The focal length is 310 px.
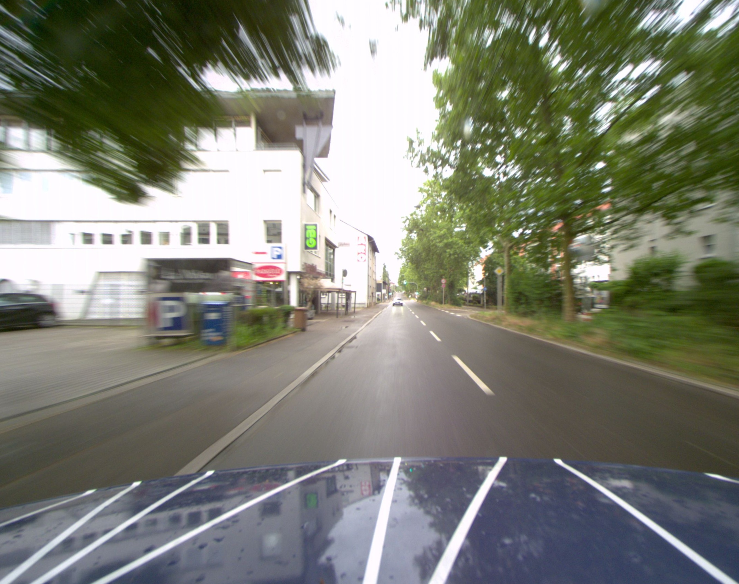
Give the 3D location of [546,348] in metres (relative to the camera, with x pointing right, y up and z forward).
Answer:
(5.56, -1.74, 9.18)

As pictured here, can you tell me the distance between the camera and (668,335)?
6391 mm

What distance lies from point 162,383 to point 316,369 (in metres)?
2.95

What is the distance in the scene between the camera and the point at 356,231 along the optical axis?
45.1 meters

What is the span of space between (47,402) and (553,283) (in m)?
15.0

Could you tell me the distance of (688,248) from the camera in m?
16.1

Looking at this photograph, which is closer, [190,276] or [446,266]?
[190,276]

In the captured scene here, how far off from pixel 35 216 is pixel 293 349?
23.2 metres

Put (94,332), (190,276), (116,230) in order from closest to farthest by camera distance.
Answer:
(190,276)
(94,332)
(116,230)

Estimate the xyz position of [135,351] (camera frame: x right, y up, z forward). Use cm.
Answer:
(-658, -170, 956)

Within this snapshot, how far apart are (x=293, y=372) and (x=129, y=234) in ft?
86.1

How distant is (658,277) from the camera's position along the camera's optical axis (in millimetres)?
14651

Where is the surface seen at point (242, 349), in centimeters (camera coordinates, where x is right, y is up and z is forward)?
(-351, -163, 915)

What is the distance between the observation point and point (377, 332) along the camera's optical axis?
15.0 m

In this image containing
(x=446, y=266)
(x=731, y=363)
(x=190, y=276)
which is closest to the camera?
(x=731, y=363)

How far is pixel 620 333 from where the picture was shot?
7.17 meters

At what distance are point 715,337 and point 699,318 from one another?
526 millimetres

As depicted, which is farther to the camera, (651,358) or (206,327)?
(206,327)

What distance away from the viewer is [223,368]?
7367mm

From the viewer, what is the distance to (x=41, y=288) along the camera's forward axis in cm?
2216

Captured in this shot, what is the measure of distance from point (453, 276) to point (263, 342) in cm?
3042

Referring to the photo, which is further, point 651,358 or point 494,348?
point 494,348

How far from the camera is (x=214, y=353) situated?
896 centimetres
